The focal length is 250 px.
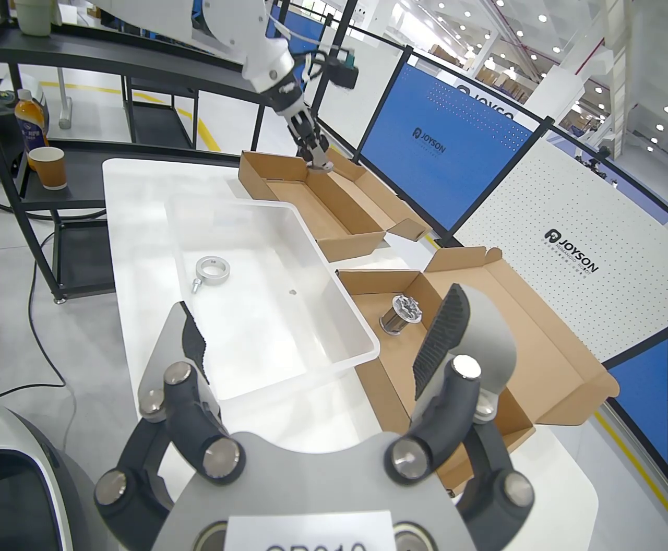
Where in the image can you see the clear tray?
(344,312)

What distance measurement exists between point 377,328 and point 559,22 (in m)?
5.556

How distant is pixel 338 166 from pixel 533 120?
1.711 meters

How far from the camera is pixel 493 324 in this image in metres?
0.082

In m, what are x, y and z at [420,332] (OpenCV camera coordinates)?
(0.174, 0.115, 0.481)

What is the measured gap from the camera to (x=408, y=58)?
2114 millimetres

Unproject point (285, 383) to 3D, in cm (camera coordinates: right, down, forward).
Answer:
(-3.9, 10.3, 23.5)

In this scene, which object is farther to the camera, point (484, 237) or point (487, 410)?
point (484, 237)

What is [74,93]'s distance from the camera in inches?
69.48

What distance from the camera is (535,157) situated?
164.4cm

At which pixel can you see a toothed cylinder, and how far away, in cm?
(400, 312), 41.9 cm

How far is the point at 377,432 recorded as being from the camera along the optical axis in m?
0.320

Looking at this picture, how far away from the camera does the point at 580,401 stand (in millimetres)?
368

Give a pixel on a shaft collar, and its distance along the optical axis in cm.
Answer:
(212, 271), 38.9 cm

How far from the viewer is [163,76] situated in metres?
0.534

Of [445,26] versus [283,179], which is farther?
[445,26]

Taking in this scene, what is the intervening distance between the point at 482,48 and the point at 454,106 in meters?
3.757

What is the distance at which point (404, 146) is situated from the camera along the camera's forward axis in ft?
7.634

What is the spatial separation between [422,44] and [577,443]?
5.793 metres
